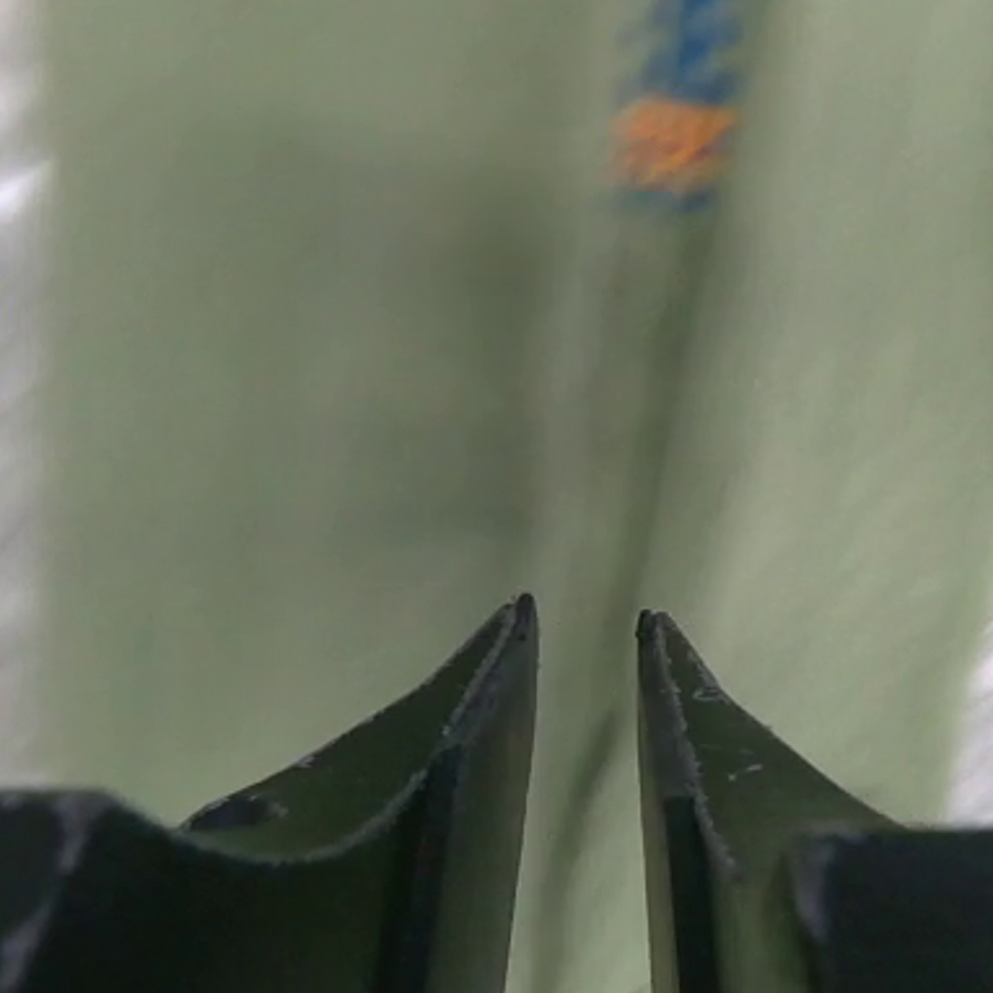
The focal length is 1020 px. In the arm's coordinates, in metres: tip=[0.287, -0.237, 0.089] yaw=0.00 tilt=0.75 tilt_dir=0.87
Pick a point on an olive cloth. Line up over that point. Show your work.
Olive cloth: at (374, 387)
Going straight down, the gripper lands at: (409, 488)
Gap right in the image ≈ -0.006 m
Gap up in the image ≈ 0.022 m
Image right, in the arm's axes = (cos(yaw), sin(yaw)) = (cos(0.00), sin(0.00)) = (1.000, 0.000)
Image up, in the arm's axes = (-sin(yaw), cos(yaw)) = (0.000, 1.000)
Move = gap right × image right + gap up × image up = -0.006 × (1.000, 0.000) + 0.022 × (0.000, 1.000) = (-0.006, 0.022) m
New position = tip + move = (0.287, -0.237) + (-0.006, 0.022) = (0.281, -0.215) m
Distance to move = √((-0.006)² + 0.022²) = 0.023 m
Lined up before moving (within 0.02 m)? 0.023 ≥ 0.02, so no
